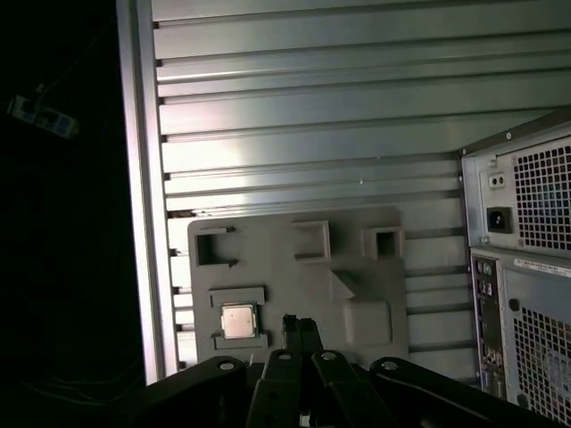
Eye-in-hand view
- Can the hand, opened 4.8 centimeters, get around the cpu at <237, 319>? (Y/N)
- Y
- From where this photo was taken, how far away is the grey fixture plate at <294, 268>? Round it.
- 36 centimeters
